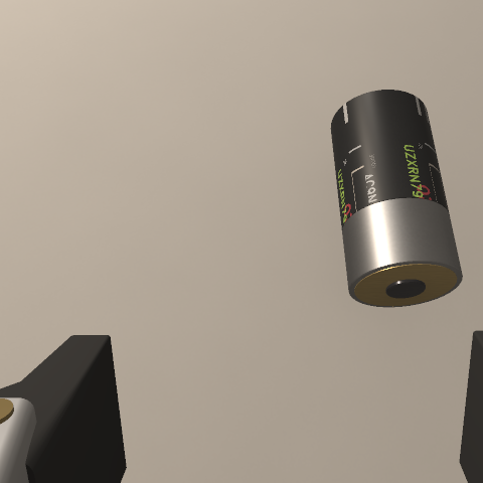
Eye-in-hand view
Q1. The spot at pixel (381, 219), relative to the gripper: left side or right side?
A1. right

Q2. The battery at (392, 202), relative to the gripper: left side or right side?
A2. right

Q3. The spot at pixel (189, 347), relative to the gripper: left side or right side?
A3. left

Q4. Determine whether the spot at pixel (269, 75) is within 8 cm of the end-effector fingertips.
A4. no

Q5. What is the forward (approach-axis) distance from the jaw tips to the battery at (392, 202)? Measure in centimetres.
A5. 8.4

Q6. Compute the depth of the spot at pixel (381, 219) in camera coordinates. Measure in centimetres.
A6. 15.9

